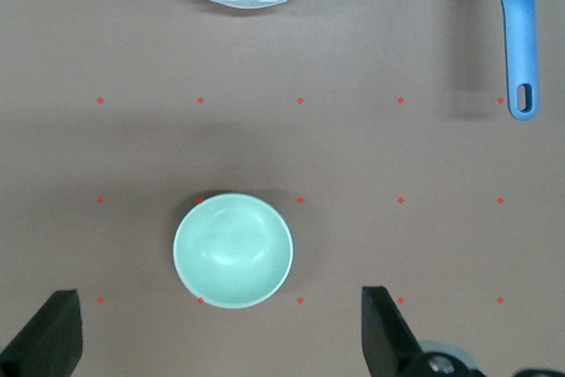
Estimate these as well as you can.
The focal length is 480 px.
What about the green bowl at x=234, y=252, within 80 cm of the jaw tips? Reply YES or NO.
YES

